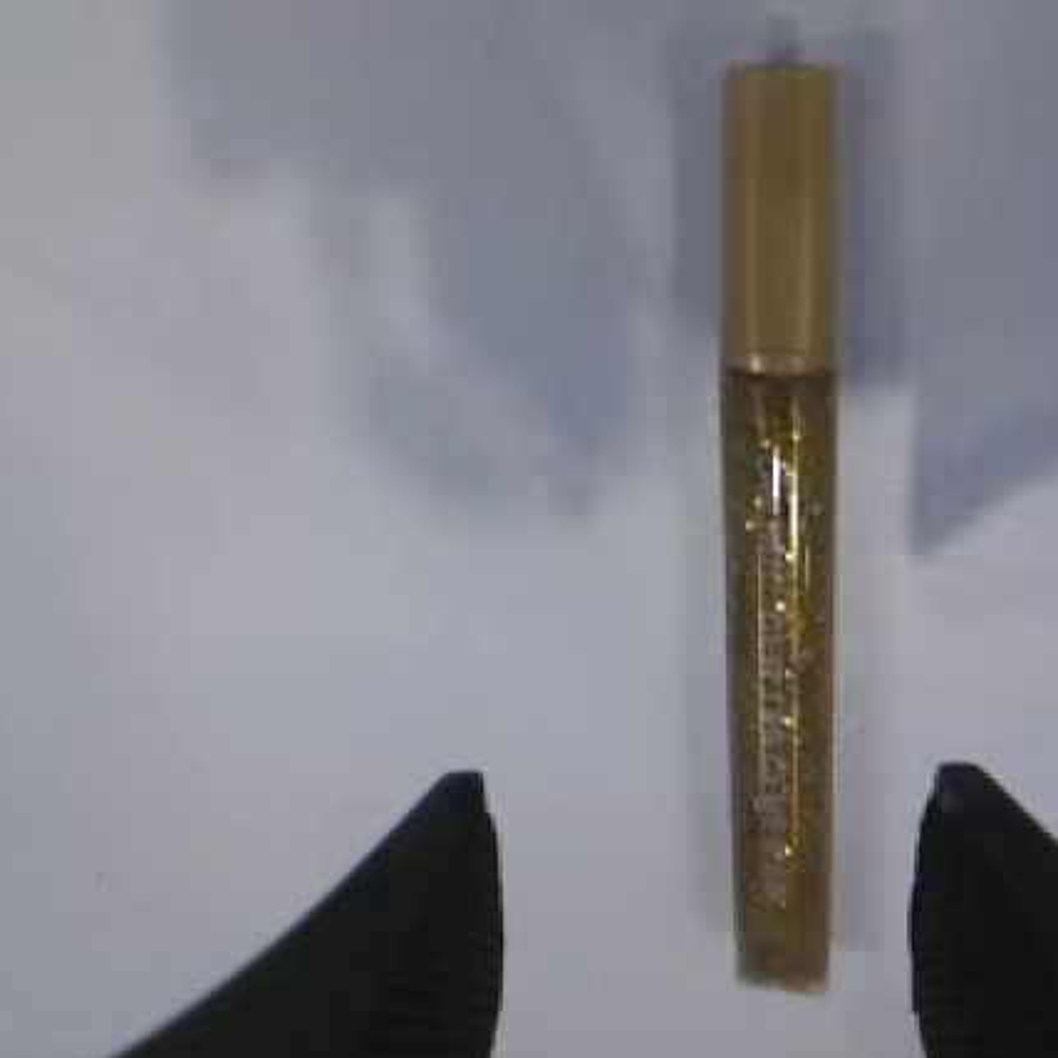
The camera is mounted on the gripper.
(1) Can I get the width of the tube? Reply in plain English.
Solution: My estimate is 0.014 meters.
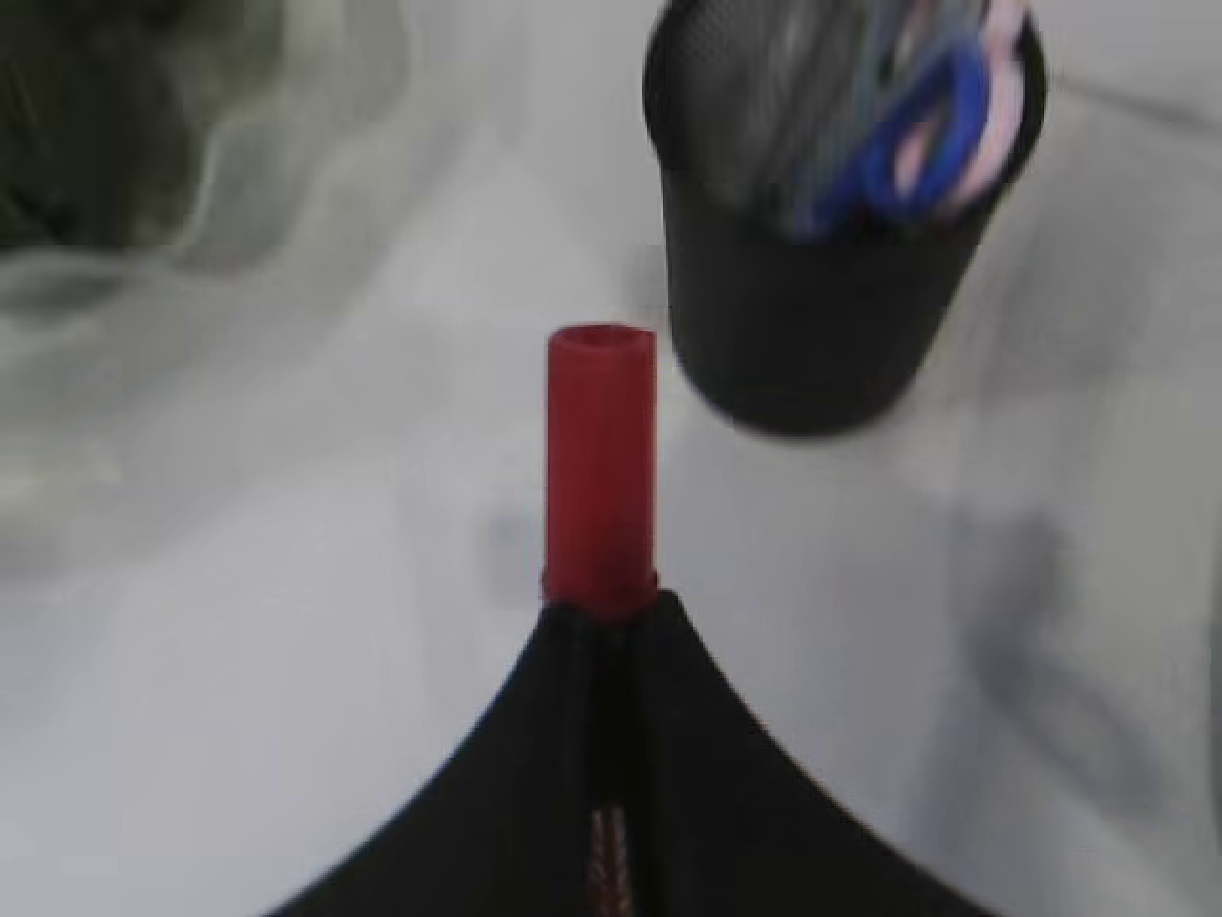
(2) Can I get the width of the red glue pen? Reply in plain English.
Solution: My estimate is 0.012 meters.
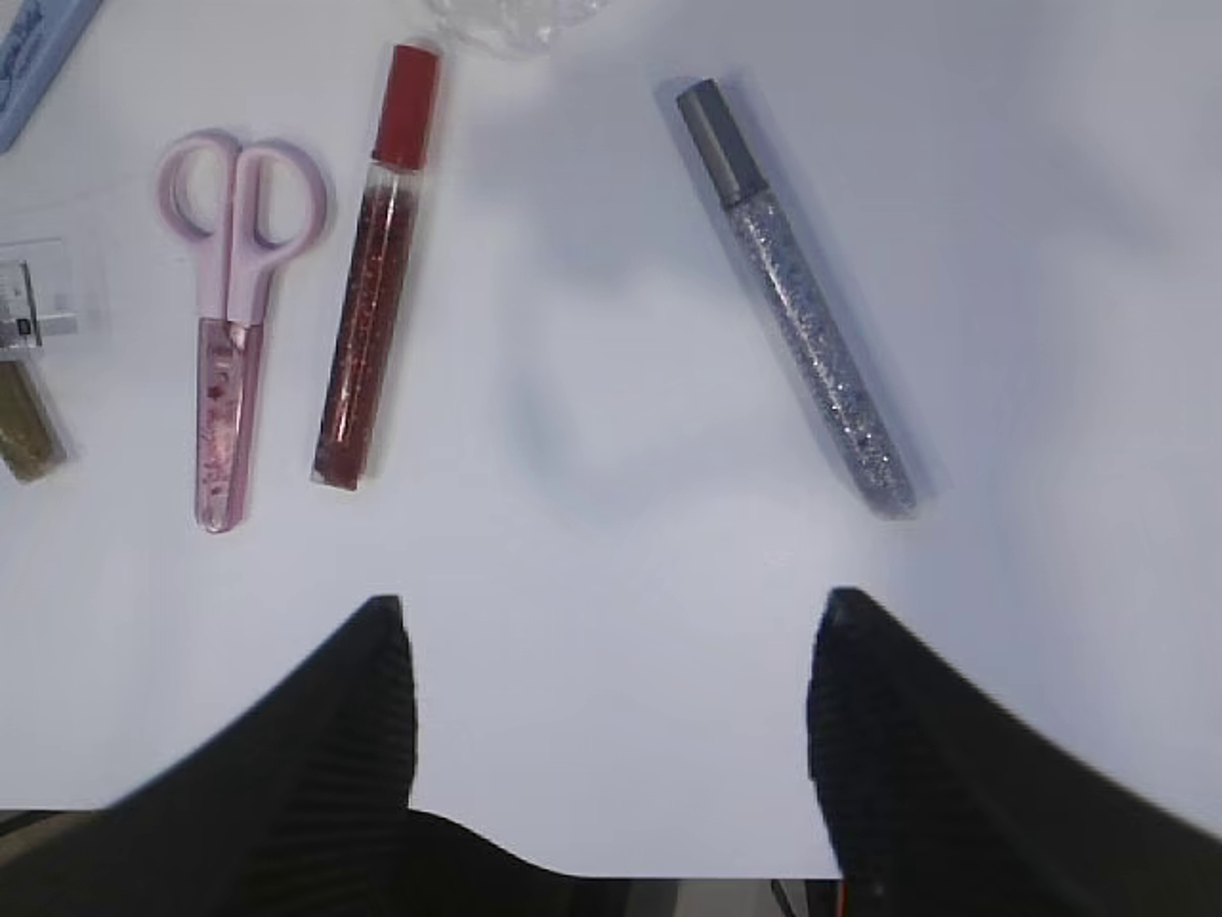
(3) Can I get the width of the silver glue pen? Reply in plain English.
Solution: My estimate is 0.013 meters.
